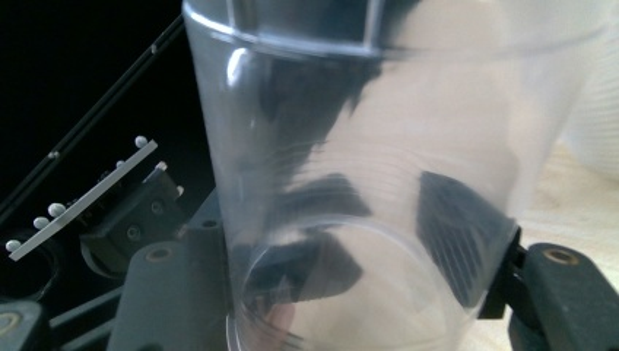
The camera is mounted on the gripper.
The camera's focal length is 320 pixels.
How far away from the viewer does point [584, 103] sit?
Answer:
Approx. 14 cm
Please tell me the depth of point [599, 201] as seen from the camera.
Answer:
Approx. 17 cm
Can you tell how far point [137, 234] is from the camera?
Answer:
Approx. 17 cm
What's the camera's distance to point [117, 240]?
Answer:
Approx. 16 cm
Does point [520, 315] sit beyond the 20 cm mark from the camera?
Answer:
No
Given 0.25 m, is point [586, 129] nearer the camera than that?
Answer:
Yes
